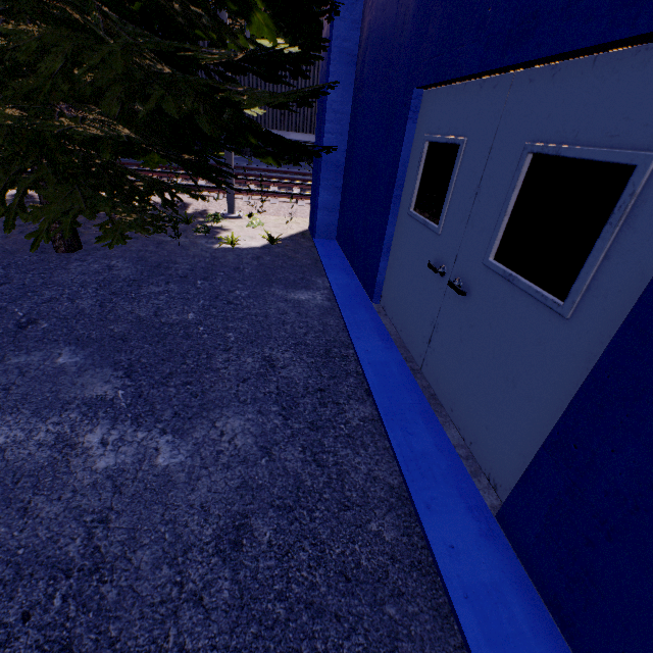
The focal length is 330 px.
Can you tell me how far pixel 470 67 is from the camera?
2.42m

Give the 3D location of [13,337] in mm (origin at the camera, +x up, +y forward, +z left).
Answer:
(-107, 3271, 3133)

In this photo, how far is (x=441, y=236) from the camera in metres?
3.02

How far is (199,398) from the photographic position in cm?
282

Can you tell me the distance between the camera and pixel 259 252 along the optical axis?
6.11m

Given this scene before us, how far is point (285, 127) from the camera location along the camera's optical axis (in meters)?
12.2

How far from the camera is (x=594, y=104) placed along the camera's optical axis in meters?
1.61

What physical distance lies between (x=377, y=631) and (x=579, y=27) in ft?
10.2

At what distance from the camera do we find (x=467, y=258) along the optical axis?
262 cm

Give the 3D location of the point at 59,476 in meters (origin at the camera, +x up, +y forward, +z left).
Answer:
(-0.97, 2.11, 1.73)

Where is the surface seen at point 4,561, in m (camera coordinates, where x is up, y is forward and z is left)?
(-1.23, 1.71, 1.68)

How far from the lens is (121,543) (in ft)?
6.00

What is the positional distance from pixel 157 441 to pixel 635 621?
2747mm

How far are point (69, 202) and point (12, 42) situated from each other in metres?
1.61

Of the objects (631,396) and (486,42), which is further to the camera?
(486,42)

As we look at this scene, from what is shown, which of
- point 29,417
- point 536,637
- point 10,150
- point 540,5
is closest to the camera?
point 536,637

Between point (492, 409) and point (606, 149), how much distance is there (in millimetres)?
1633

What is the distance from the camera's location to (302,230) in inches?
305

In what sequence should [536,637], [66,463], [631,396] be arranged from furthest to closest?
[66,463] → [536,637] → [631,396]

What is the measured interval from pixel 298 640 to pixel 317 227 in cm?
650

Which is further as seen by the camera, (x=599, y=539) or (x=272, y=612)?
(x=272, y=612)

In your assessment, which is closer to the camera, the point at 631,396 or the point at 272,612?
the point at 631,396

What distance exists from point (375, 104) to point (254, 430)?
456 cm
